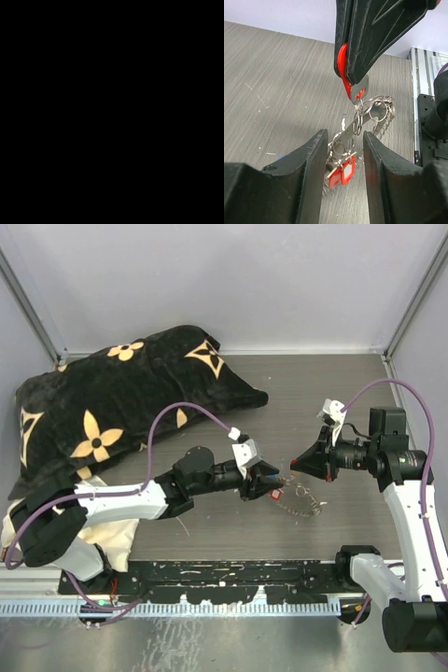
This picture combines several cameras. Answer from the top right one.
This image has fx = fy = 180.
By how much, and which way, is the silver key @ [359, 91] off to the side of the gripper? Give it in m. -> Maybe 0.011 metres right.
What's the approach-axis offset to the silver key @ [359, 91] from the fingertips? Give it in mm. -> Still 22 millimetres.
